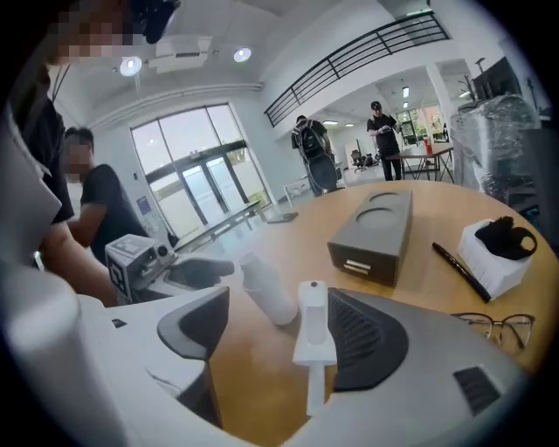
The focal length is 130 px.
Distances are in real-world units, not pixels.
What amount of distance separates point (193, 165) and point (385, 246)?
18.752 ft

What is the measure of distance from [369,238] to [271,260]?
1.039 ft

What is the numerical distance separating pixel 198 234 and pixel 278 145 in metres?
5.93

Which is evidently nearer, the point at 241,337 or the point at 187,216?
the point at 241,337

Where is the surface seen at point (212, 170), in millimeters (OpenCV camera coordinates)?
(-2637, -2053, 4713)

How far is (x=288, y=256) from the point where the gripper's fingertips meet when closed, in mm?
335

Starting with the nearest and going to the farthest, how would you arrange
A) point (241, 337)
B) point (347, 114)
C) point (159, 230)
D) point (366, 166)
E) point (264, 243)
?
point (241, 337)
point (264, 243)
point (159, 230)
point (347, 114)
point (366, 166)

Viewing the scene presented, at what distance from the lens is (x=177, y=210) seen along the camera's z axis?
401.4cm

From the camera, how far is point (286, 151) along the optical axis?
20.477 feet

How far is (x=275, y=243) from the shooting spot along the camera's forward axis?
0.56 meters

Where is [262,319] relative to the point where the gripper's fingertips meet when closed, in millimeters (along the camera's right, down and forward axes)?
(-30, 158, 143)

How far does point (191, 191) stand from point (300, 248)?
522.2 centimetres

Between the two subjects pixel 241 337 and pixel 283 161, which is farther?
pixel 283 161

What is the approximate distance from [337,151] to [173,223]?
9.58 meters

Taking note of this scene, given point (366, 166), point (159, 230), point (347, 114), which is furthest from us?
point (366, 166)

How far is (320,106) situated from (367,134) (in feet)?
17.09

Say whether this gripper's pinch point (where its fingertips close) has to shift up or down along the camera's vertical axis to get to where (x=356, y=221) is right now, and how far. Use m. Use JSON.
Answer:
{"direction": "up", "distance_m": 0.056}

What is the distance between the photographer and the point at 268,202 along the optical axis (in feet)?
20.56

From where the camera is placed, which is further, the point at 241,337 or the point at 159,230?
the point at 159,230

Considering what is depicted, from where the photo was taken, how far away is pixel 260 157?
18.057 feet

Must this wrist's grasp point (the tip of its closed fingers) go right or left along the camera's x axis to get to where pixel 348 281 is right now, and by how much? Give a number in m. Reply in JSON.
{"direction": "right", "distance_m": 0.159}

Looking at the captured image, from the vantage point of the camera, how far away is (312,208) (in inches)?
30.69

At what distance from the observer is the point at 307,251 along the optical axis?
1.372ft

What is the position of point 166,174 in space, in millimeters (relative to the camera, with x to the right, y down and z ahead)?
(-3984, -1707, 3669)

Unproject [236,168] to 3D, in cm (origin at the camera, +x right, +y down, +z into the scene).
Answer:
(-184.3, -233.3, 527.3)

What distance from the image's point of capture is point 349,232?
276mm

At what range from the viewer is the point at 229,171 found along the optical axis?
16.766 feet
